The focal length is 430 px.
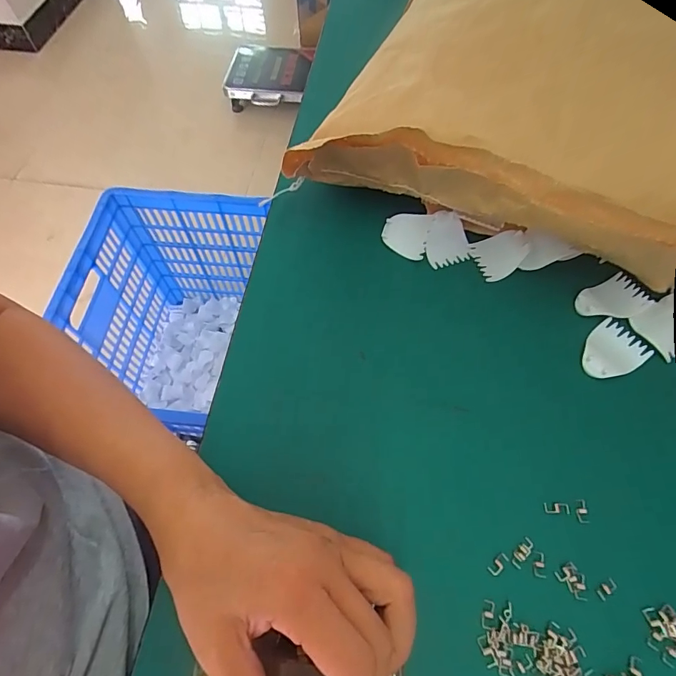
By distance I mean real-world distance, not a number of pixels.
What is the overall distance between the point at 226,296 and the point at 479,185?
2.979 ft

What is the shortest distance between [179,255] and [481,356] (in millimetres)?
857

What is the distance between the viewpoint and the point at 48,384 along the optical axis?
277mm

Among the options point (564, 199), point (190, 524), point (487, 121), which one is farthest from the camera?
point (487, 121)

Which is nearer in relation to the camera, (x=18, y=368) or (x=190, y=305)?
(x=18, y=368)

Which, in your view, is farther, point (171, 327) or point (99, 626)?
point (171, 327)

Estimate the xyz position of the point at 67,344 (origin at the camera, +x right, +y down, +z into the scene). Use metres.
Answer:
(-0.193, 0.004, 0.305)

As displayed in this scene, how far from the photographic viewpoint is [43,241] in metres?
1.435

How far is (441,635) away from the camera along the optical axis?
0.802 feet

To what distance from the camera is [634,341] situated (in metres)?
0.325

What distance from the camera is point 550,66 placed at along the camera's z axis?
312mm

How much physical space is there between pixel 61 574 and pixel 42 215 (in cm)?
148.6

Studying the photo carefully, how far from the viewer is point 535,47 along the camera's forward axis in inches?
12.72

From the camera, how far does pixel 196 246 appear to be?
3.183 ft

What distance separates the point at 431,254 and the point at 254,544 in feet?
0.845

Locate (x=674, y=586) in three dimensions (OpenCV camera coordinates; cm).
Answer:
(19.8, 14.6, 25.2)

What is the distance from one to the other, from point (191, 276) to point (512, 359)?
91.0 cm

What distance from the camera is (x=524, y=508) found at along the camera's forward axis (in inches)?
10.78

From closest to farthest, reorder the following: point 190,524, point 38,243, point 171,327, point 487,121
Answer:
point 190,524
point 487,121
point 171,327
point 38,243

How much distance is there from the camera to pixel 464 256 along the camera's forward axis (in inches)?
14.55

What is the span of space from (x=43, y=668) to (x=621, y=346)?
442 mm

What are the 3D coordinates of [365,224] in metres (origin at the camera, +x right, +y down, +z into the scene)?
(0.024, -0.099, 0.375)
